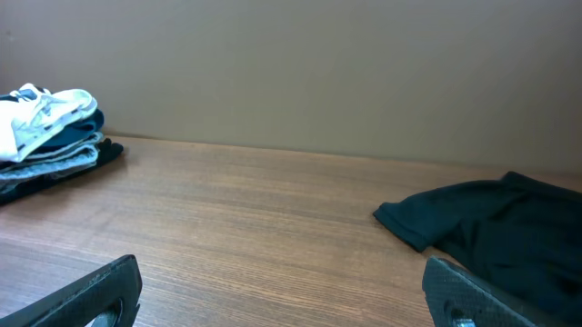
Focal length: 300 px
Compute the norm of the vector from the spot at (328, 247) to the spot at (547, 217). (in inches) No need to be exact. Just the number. 12
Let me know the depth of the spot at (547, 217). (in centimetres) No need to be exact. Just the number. 40
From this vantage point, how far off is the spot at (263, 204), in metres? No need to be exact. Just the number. 0.46
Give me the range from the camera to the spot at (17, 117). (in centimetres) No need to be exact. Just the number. 46
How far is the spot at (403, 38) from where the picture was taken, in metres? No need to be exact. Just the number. 0.51
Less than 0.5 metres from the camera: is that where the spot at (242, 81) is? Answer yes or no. no
